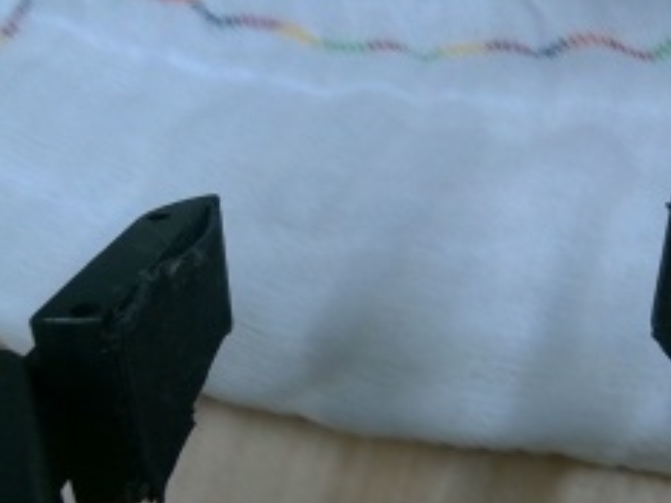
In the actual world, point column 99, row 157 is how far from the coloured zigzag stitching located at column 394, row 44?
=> approx. 9.2cm
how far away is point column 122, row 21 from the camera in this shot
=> approx. 20.8cm
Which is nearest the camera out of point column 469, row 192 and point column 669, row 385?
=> point column 669, row 385
